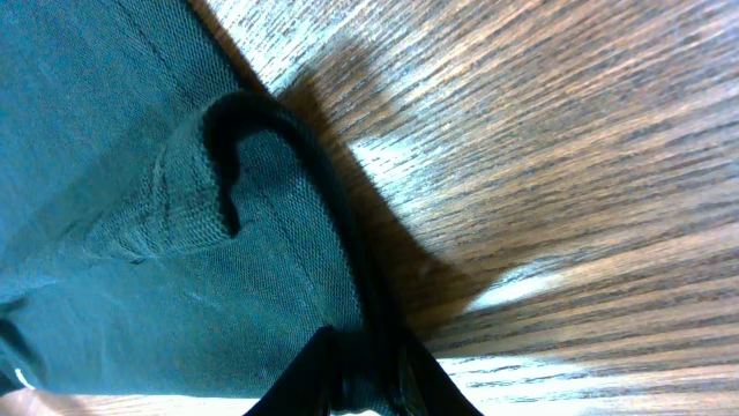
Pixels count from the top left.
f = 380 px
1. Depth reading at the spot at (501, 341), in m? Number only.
0.081
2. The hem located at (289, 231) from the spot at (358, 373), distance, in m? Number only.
0.038
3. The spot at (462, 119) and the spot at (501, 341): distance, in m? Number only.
0.049
